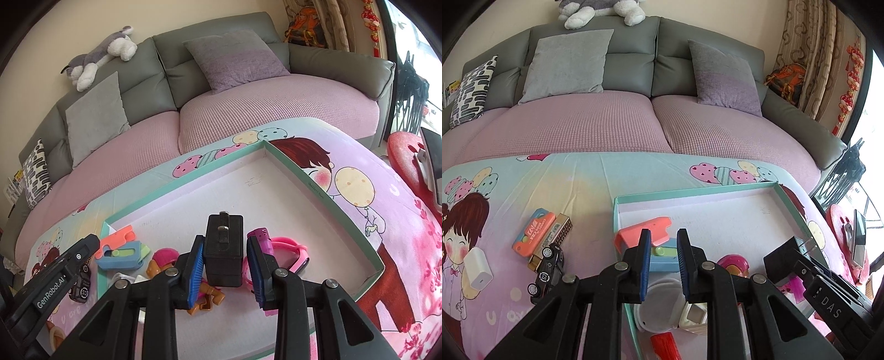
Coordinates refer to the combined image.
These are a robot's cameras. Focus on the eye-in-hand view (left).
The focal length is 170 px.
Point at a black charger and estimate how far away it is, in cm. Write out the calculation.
Location: (224, 250)
Edge pixels: (204, 248), (243, 250)
Span in pixels = sqrt((243 - 204)**2 + (250 - 248)**2) = 39 px
Actual span ~ 2.6 cm
Depth = focal length * actual span / span in pixels = 170 * 2.6 / 39 = 11.3 cm
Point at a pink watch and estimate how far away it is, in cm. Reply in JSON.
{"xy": [291, 248], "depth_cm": 14.6}
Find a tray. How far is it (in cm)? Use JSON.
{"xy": [294, 226], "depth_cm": 17.4}
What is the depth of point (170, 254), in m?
0.156
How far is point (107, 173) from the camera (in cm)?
43.1
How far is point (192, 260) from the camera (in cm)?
9.1
